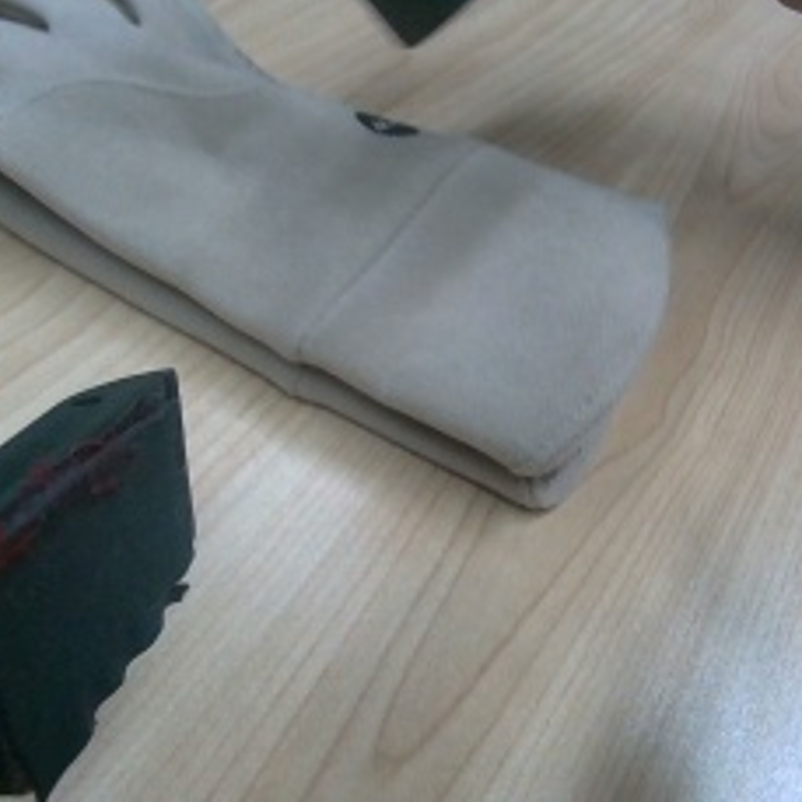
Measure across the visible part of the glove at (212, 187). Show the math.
Physical size ~ 6.7 cm
Opposite edges: (151, 313), (267, 77)
Size in the image = sqrt((267 - 151)**2 + (313 - 77)**2) = 263 px
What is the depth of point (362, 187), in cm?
17.3
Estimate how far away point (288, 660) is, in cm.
12.4
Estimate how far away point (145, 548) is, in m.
0.079
